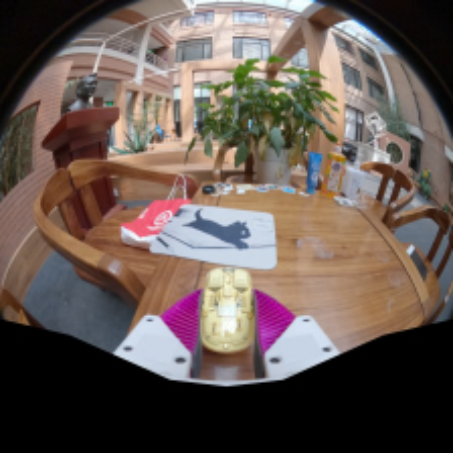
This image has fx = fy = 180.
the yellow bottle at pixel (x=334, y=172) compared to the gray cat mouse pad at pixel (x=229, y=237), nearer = The gray cat mouse pad
